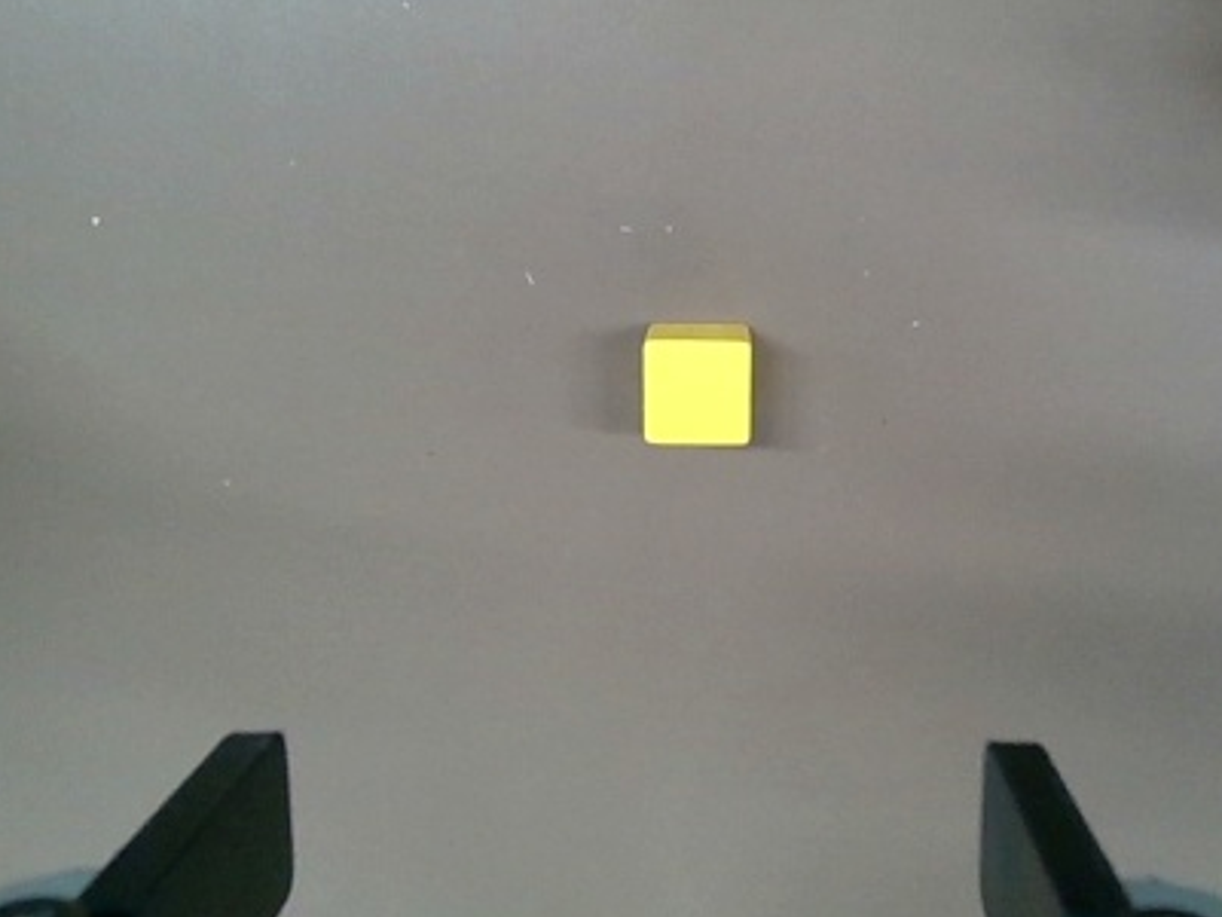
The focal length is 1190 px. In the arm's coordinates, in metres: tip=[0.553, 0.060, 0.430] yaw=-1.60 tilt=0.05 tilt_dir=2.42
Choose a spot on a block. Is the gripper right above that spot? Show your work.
Block: pixel (695, 383)
Spot straight below the gripper: (719, 342)
Gap right in the picture ≈ -0.011 m
Gap up in the picture ≈ -0.018 m
Picture right, in the arm's axes = (cos(yaw), sin(yaw)) = (cos(-1.60), sin(-1.60)) = (-0.029, -1.000)
Picture up, in the arm's axes = (-sin(yaw), cos(yaw)) = (1.000, -0.029)
Move = gap right * picture right + gap up * picture up = -0.011 * (-0.029, -1.000) + (-0.018) * (1.000, -0.029) = (-0.018, 0.012) m
New position = tip + move = (0.553, 0.060) + (-0.018, 0.012) = (0.535, 0.072) m
Length of the move = sqrt((-0.018)^2 + 0.012^2) = 0.022 m
Lined up (within 0.02 m)? 0.022 >= 0.02, so no
